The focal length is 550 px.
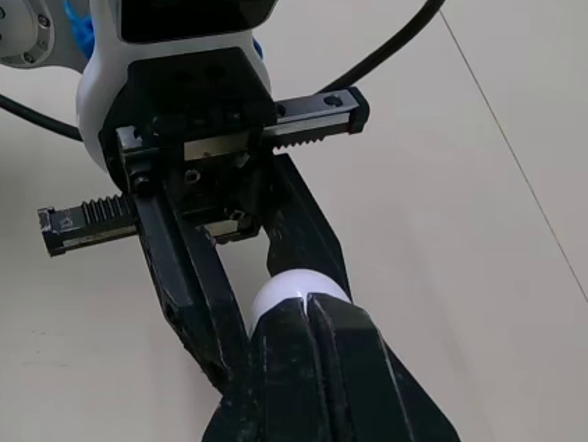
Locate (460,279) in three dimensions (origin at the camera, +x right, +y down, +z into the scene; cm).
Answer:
(9.4, 3.3, 31.1)

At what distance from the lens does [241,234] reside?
181mm

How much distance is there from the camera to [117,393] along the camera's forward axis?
0.25m

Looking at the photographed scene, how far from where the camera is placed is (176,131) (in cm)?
14.7

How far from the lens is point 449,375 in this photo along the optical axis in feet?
0.90

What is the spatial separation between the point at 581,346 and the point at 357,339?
0.27m

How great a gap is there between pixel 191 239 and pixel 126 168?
0.100 ft

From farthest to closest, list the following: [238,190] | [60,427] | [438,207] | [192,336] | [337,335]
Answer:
[438,207]
[60,427]
[238,190]
[192,336]
[337,335]

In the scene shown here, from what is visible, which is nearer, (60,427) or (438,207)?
(60,427)

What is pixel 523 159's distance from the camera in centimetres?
37.8

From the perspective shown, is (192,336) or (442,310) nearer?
(192,336)

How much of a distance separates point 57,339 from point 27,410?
0.04m

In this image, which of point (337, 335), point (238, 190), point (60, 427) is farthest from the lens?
point (60, 427)

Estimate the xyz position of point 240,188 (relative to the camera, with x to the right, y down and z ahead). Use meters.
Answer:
(-0.017, -0.010, 0.169)

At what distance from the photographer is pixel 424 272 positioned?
311 millimetres

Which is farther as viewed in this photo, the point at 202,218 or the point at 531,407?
the point at 531,407

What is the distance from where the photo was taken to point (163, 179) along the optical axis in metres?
0.15

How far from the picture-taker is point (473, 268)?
1.038 feet

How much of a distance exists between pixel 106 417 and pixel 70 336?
0.05 metres

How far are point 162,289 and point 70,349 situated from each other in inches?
6.16

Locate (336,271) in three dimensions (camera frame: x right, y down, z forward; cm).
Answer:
(1.1, 1.3, 14.2)

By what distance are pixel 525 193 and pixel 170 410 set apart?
0.847ft

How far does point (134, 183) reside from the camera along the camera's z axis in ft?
0.48
